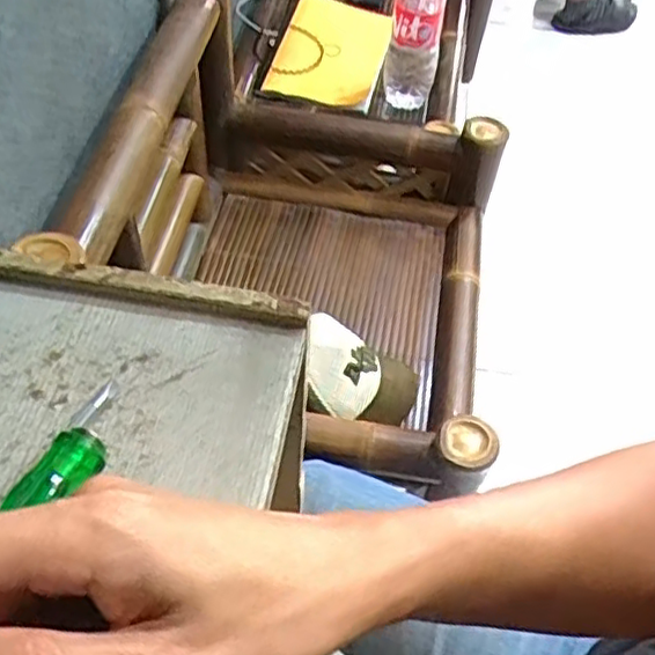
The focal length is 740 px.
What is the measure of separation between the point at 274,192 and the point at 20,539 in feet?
3.116

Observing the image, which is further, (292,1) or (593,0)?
(593,0)

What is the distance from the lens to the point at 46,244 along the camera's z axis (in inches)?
25.58

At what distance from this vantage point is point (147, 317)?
0.341 meters

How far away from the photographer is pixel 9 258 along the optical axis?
34.5 cm

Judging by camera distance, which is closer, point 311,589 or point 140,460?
point 311,589

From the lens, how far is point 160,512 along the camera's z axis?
8.55 inches

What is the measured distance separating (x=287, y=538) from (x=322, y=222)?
89.1cm

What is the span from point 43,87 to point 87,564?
1.990 ft

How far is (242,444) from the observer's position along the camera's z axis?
12.15 inches

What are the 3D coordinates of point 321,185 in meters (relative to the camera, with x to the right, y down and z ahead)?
(-0.010, -0.219, 1.135)

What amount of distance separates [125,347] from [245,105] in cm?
81.8

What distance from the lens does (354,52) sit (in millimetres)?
1140

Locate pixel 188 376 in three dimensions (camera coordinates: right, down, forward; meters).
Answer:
(-0.062, 0.022, 0.327)

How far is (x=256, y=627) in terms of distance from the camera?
212 millimetres

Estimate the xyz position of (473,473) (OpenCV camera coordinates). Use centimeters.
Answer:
(15.6, 15.6, 78.4)

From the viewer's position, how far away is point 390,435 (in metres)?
0.802

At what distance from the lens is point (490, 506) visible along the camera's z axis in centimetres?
29.5

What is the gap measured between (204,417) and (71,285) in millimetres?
93

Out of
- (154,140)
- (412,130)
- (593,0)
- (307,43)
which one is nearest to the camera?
(154,140)

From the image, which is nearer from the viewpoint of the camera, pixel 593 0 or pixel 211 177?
pixel 211 177

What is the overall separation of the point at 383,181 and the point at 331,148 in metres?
0.096

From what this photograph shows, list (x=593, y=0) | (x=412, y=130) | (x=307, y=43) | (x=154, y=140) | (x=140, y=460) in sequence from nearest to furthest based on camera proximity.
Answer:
(x=140, y=460)
(x=154, y=140)
(x=412, y=130)
(x=307, y=43)
(x=593, y=0)
